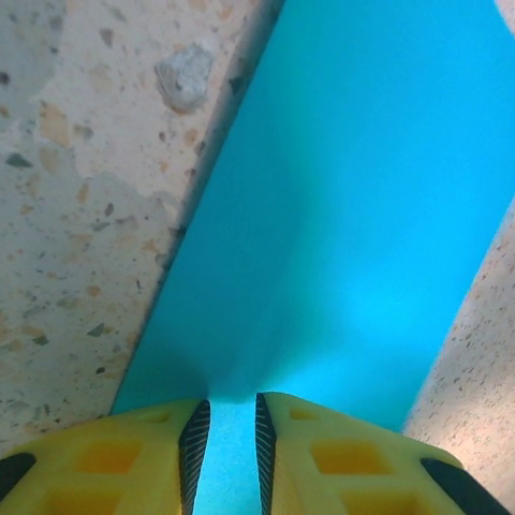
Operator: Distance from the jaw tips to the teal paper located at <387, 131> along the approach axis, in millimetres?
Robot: 18 millimetres
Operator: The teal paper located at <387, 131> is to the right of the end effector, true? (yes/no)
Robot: yes
